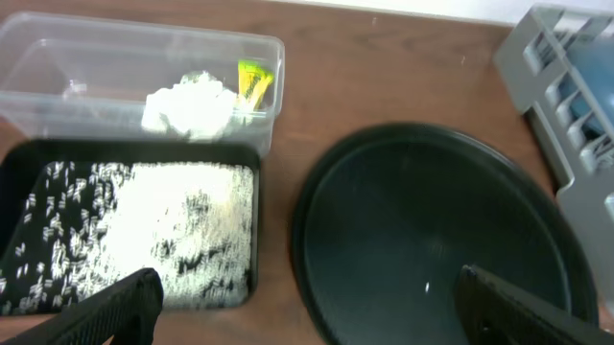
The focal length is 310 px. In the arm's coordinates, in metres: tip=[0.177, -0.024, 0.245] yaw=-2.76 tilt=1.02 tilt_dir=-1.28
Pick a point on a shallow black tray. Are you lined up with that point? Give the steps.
Shallow black tray: pixel (33, 154)
Where the gripper would land if it went straight down: (271, 340)
Gap right in the picture ~ -0.284 m
Gap up in the picture ~ 0.181 m
Picture right, in the arm's axes = (cos(yaw), sin(yaw)) = (cos(-2.76), sin(-2.76)) = (-0.928, -0.372)
Picture up, in the arm's axes = (-sin(yaw), cos(yaw)) = (0.372, -0.928)
Move = gap right * picture right + gap up * picture up = -0.284 * (-0.928, -0.372) + 0.181 * (0.372, -0.928) = (0.331, -0.062) m
Target = tip + move = (0.177, -0.024) + (0.331, -0.062) = (0.508, -0.086) m
Distance to move = sqrt(0.331**2 + (-0.062)**2) = 0.337 m
Lined up (within 0.02 m)? 0.337 >= 0.02, so no
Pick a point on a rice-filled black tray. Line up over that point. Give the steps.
Rice-filled black tray: pixel (86, 230)
Where the gripper would land if it went straight down: (271, 340)
Gap right in the picture ~ -0.208 m
Gap up in the picture ~ 0.103 m
Picture right, in the arm's axes = (cos(yaw), sin(yaw)) = (cos(-2.76), sin(-2.76)) = (-0.928, -0.372)
Picture up, in the arm's axes = (-sin(yaw), cos(yaw)) = (0.372, -0.928)
Move = gap right * picture right + gap up * picture up = -0.208 * (-0.928, -0.372) + 0.103 * (0.372, -0.928) = (0.231, -0.018) m
Target = tip + move = (0.177, -0.024) + (0.231, -0.018) = (0.408, -0.042) m
Distance to move = sqrt(0.231**2 + (-0.018)**2) = 0.232 m
Already lined up (within 0.02 m)? 0.232 >= 0.02, so no
